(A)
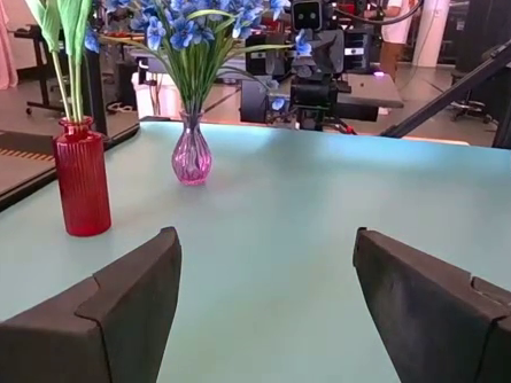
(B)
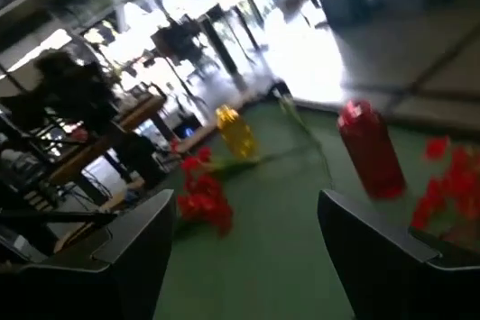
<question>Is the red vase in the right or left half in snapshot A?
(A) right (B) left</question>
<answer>B</answer>
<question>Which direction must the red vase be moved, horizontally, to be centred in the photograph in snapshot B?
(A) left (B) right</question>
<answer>A</answer>
